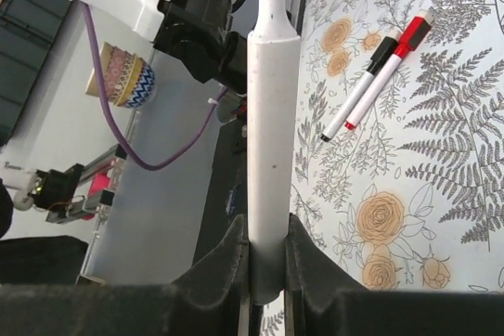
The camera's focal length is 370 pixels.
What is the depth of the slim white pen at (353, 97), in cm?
32.2
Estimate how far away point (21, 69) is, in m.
1.984
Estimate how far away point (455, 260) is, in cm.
21.7
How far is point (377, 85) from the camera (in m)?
0.305
